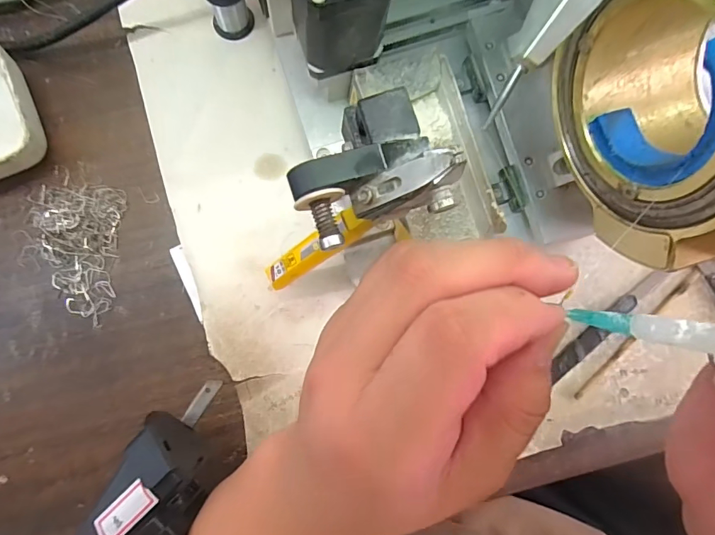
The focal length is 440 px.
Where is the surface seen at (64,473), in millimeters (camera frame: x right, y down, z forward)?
(-187, 131, 265)

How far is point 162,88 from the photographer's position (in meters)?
0.285

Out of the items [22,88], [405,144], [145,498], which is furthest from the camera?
[22,88]

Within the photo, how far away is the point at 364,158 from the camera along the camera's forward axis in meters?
0.159

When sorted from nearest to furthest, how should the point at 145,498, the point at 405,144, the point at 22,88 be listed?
the point at 405,144, the point at 145,498, the point at 22,88

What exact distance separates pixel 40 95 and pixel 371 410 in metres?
0.309

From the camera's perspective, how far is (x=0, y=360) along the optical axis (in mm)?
267

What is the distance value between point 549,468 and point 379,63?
272 millimetres

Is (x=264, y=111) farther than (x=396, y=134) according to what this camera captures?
Yes

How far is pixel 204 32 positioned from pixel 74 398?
25.6cm

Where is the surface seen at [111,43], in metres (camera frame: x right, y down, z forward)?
(-0.166, -0.151, 0.286)

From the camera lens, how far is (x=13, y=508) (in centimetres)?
26.1

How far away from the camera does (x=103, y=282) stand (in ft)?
0.902

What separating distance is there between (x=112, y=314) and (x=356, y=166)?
0.209 meters

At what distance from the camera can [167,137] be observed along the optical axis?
0.281 m

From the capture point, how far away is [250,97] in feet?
0.948

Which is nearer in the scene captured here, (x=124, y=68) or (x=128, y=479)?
(x=128, y=479)

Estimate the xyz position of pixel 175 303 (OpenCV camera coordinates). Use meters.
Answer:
(-0.119, 0.023, 0.277)

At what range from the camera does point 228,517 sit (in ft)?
0.642

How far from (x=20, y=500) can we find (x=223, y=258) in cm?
20.0

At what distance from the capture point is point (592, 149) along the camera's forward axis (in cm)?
18.4

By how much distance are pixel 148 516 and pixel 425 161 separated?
203 mm

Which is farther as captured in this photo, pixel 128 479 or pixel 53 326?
pixel 53 326
